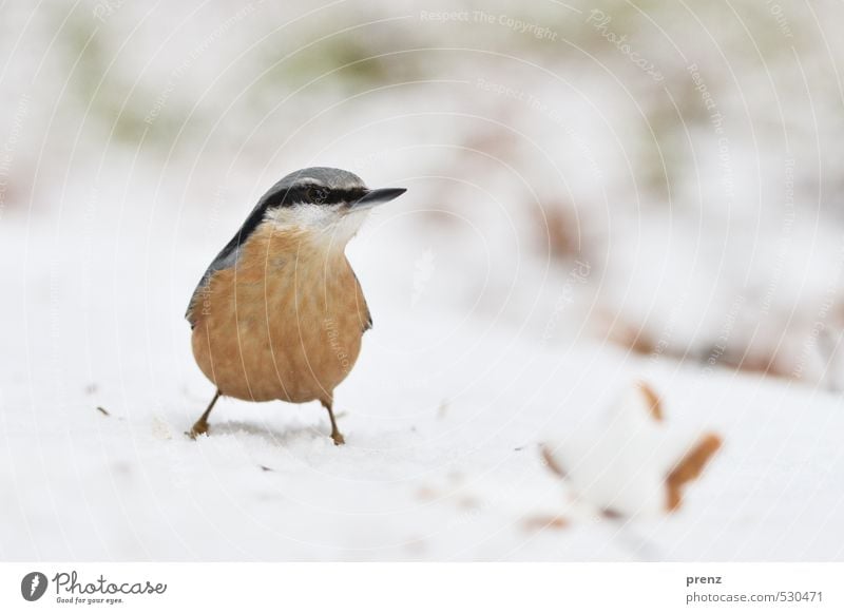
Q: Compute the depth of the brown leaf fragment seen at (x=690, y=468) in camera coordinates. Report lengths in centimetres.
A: 45.1cm
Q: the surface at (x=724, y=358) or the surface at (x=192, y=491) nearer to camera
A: The surface at (x=192, y=491)
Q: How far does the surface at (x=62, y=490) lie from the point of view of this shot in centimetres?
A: 41.4cm
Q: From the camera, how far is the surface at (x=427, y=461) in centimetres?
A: 44.2cm
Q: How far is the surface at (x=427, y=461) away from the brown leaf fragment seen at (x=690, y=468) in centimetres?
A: 8.5cm
